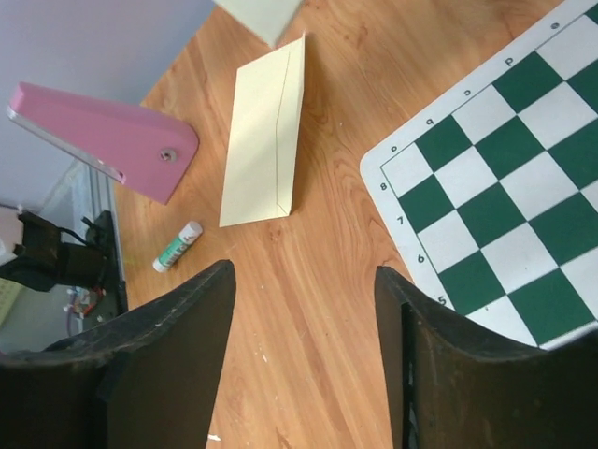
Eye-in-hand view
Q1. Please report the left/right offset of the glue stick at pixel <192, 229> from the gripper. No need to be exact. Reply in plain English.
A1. The off-center distance of the glue stick at pixel <192, 229> from the gripper centerline is 0.15 m left.

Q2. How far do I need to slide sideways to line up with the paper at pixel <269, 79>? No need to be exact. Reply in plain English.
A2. The sideways correction needed to align the end effector with the paper at pixel <269, 79> is 0.06 m left.

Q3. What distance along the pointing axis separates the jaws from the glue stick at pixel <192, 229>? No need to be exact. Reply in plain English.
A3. The axial distance from the jaws to the glue stick at pixel <192, 229> is 0.22 m.

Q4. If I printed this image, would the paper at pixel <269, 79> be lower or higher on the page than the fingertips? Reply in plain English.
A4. The paper at pixel <269, 79> is higher in the image.

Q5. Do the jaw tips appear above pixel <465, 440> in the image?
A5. Yes.

